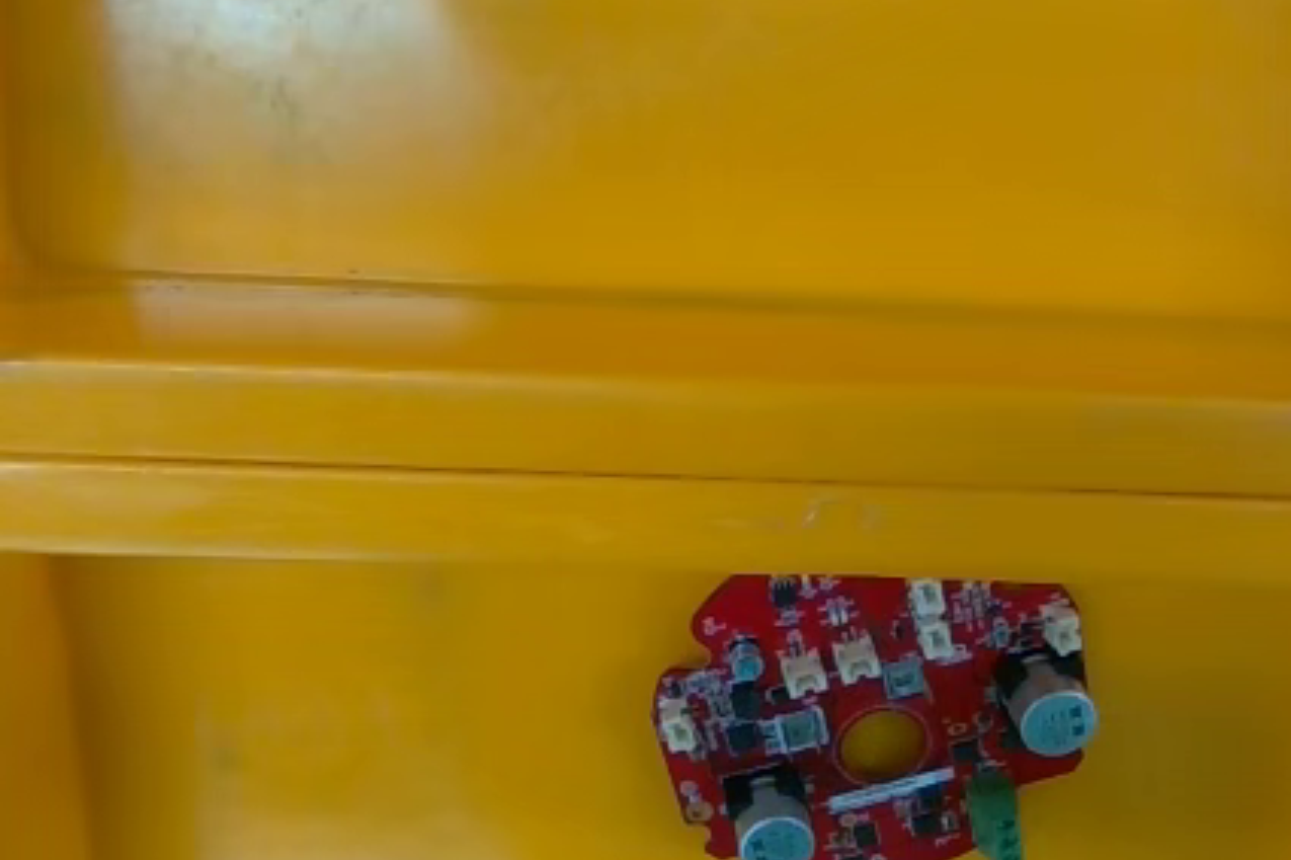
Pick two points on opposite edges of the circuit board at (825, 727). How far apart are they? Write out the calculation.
True size ≈ 9.0 cm
Edge pixels: (657, 727), (1095, 727)
Size in the image = 1095 - 657 = 438 px
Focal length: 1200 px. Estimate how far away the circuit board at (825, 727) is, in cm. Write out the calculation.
Depth = focal length × true size / size in the image = 1200 × 9.0 / 438 = 24.7 cm
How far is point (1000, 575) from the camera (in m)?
0.188
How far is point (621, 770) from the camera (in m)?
0.265
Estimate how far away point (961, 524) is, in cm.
18.5
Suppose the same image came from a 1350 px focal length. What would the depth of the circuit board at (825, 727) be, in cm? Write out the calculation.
Depth = focal length × true size / size in the image = 1350 × 9.0 / 438 = 27.7 cm
